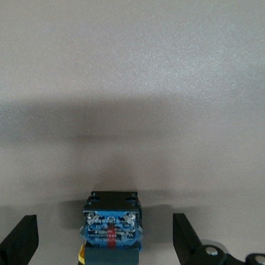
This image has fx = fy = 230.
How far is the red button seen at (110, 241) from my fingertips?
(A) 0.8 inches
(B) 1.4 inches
(B)
